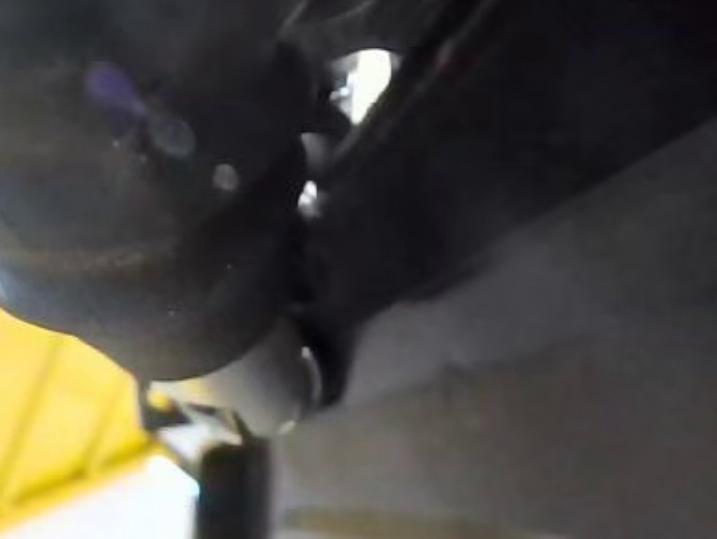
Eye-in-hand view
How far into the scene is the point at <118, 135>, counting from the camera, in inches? 2.4in
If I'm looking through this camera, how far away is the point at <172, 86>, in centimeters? 5.9cm
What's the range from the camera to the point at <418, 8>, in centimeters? 7.4cm
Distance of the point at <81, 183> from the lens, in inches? 2.8in
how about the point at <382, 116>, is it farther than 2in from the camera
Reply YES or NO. YES
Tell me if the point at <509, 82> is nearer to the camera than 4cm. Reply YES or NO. NO
